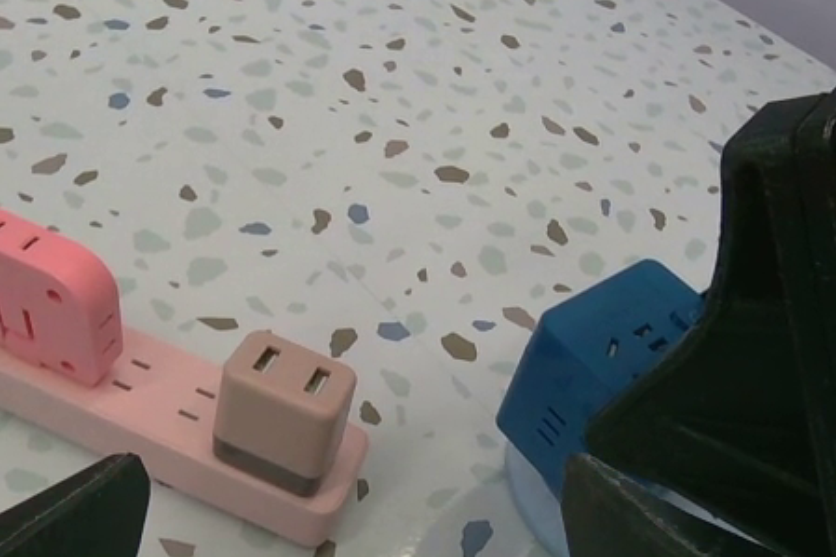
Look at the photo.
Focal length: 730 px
Depth estimate for the pink power strip at (149,408), please. (in meters)
Relative to the camera, the pink power strip at (149,408) sits at a depth of 0.264 meters.
Along the approach direction, how far is the blue cube socket at (609,334) past the fingertips? (in meters)
Along the tool axis, the blue cube socket at (609,334) sits beyond the tool tip by 0.073 meters.
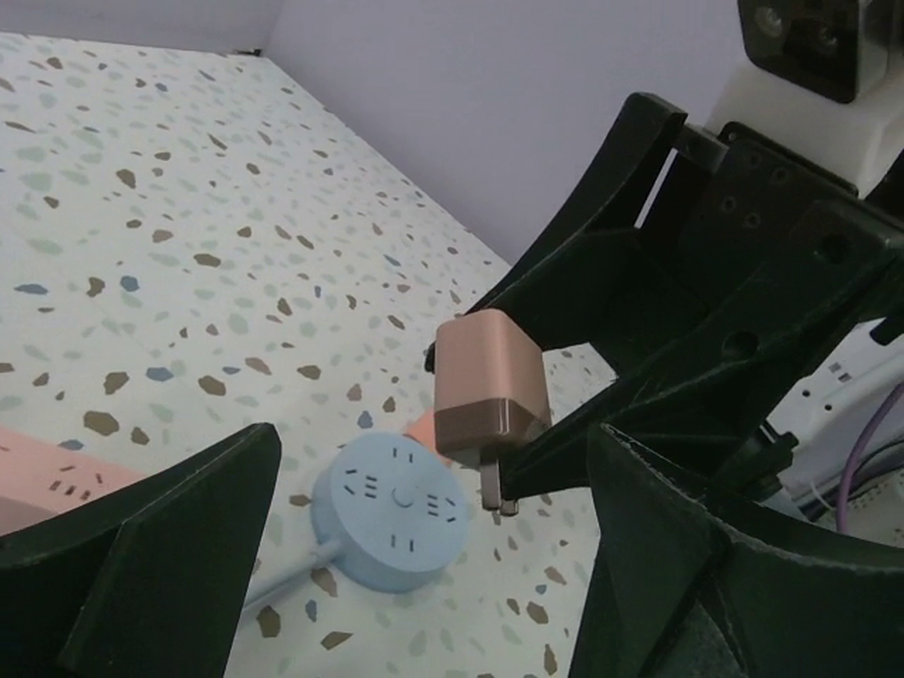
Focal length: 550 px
Depth estimate for the long pale pink power strip at (48,480), please. (in meters)
Relative to the camera, the long pale pink power strip at (48,480) sits at a depth of 0.241 meters.
